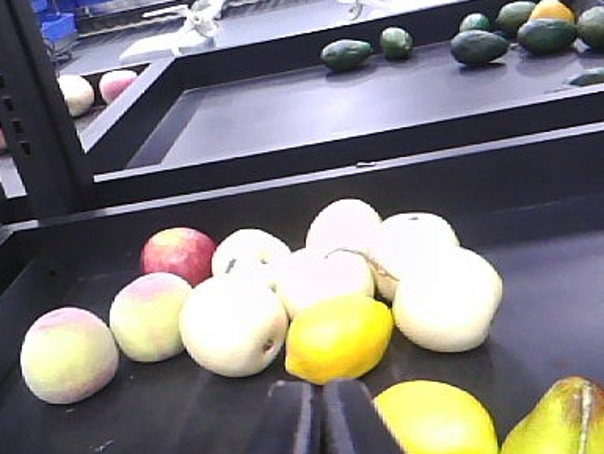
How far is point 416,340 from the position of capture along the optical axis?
0.591 meters

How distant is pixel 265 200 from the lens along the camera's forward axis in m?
0.825

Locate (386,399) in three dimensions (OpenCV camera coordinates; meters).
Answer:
(0.052, 0.107, 0.475)

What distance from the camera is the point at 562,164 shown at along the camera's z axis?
0.782m

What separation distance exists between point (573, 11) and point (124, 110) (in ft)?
2.801

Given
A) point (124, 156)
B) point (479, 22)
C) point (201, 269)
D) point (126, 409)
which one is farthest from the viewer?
point (479, 22)

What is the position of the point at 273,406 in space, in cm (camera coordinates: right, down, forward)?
(-0.4, 2.4, 10.5)

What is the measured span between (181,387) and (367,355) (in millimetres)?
163

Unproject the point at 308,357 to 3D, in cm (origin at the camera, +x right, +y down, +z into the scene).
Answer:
(0.4, 9.6, 56.9)

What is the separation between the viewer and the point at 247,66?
1597 mm

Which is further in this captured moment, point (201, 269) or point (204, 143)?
point (204, 143)

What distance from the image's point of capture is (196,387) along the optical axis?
0.633 metres

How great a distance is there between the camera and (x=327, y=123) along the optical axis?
3.960ft

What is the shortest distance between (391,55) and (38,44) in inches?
30.70

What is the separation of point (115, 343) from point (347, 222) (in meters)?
0.232

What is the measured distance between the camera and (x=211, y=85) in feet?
5.283

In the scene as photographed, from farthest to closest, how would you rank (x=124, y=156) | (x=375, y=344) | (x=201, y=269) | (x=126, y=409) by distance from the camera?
1. (x=124, y=156)
2. (x=201, y=269)
3. (x=126, y=409)
4. (x=375, y=344)

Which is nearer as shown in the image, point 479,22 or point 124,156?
point 124,156

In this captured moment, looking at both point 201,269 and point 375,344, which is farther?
point 201,269

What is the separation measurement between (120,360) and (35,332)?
8.2 centimetres

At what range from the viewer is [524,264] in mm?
698

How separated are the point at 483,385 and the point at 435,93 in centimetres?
76.0

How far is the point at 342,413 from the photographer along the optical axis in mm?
103
